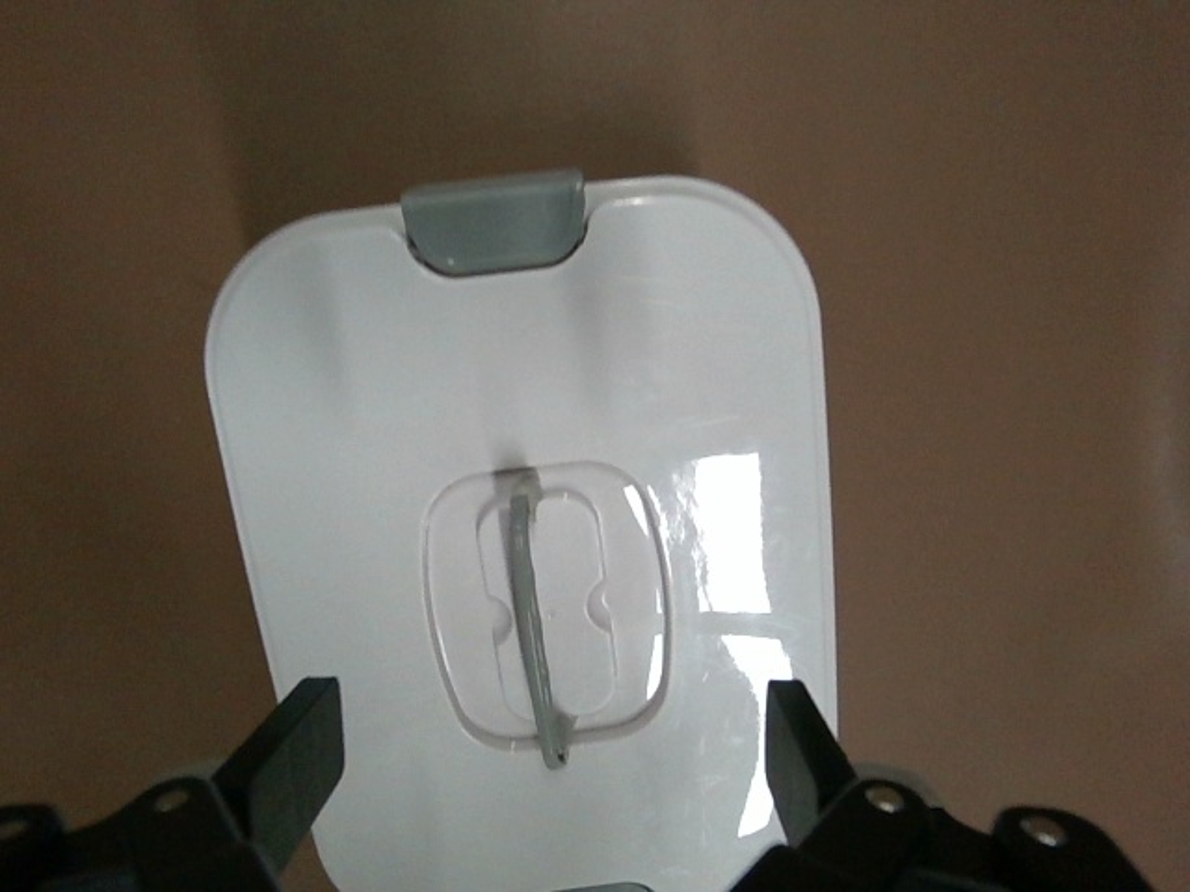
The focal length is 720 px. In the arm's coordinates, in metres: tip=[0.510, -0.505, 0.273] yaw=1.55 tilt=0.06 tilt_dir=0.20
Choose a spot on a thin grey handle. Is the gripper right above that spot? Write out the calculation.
Thin grey handle: pixel (517, 524)
Spot straight below the gripper: (570, 565)
Error right in the picture ≈ -0.019 m
Error up in the picture ≈ 0.017 m
Picture right, in the arm's axes = (cos(yaw), sin(yaw)) = (cos(1.55), sin(1.55)) = (0.021, 1.000)
Picture up, in the arm's axes = (-sin(yaw), cos(yaw)) = (-1.000, 0.021)
Move = error right * picture right + error up * picture up = -0.019 * (0.021, 1.000) + 0.017 * (-1.000, 0.021) = (-0.017, -0.019) m
Goal = tip + move = (0.510, -0.505) + (-0.017, -0.019) = (0.493, -0.524) m
Length of the move = sqrt((-0.017)^2 + (-0.019)^2) = 0.025 m
Lined up (within 0.02 m)? 0.025 >= 0.02, so no
